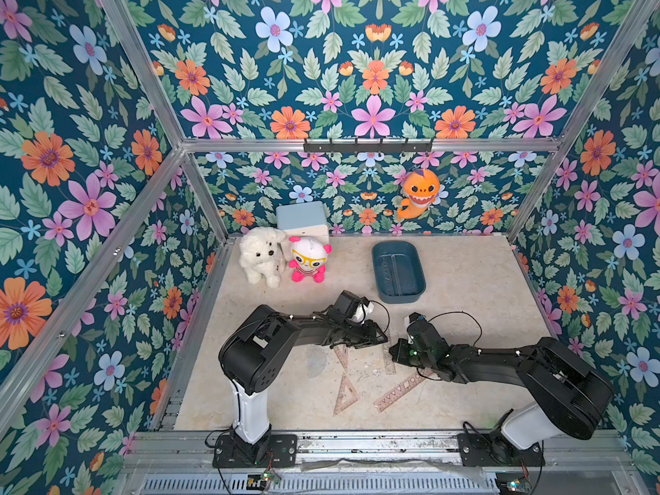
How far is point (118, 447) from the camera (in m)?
0.729
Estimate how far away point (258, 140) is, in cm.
95.7
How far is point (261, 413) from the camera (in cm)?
61.4
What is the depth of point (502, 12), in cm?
70.7
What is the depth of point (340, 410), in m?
0.819
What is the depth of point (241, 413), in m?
0.581
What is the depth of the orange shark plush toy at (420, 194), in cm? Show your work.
True size ≈ 10.5 cm
Edge pixels: (405, 192), (436, 197)
Size in the image = √((436 - 405)² + (197 - 192)²) = 31 px
Focal length ≈ 300 px
Depth = focal length × true size / size in the image = 300 × 10.5 / 31 = 101.6 cm
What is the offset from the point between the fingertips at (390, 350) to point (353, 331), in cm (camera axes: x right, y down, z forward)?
-11.3, -7.7, -9.1
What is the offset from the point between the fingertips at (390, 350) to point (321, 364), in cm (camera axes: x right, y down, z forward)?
-20.6, 3.5, -1.9
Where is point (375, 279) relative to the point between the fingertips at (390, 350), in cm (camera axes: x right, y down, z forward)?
-3.5, -20.8, 10.3
